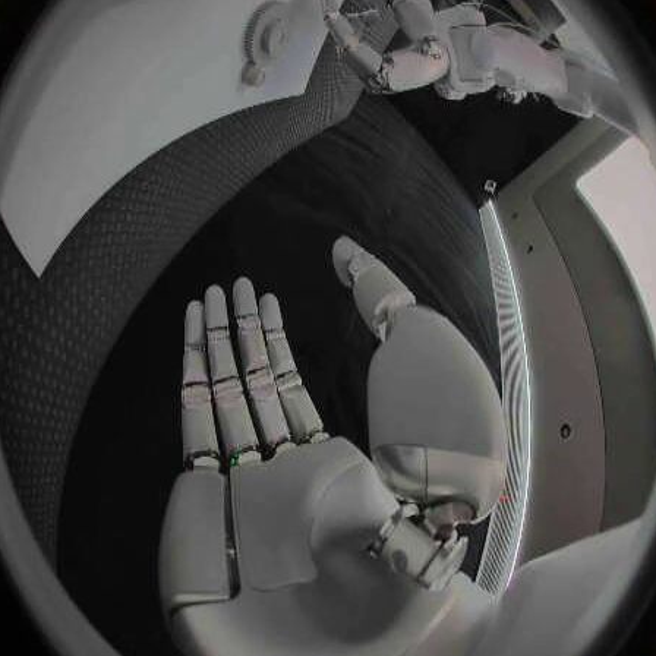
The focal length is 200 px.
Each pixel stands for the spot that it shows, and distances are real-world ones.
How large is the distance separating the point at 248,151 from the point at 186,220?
4.77 inches

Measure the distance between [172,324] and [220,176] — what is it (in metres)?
0.16

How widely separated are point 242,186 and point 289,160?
14.1 cm

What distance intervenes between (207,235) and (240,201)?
8.0 cm

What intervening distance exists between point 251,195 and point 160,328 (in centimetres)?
22.5

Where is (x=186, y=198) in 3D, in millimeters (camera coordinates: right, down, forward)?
(-162, -118, 173)

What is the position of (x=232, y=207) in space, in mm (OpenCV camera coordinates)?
(-154, -155, 273)

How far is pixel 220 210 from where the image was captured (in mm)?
260

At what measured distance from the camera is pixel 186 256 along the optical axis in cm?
22.0

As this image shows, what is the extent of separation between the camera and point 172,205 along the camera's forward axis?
15.7cm

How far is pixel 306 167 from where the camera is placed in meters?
0.39

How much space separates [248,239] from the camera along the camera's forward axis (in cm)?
28.1

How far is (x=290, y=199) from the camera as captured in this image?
1.132ft

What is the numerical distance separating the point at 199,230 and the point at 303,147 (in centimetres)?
31.7

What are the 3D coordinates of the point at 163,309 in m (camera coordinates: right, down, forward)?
(-0.201, -0.017, 0.192)

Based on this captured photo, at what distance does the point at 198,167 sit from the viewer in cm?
16.2

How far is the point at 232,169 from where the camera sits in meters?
0.22

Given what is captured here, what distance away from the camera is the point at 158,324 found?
186 millimetres
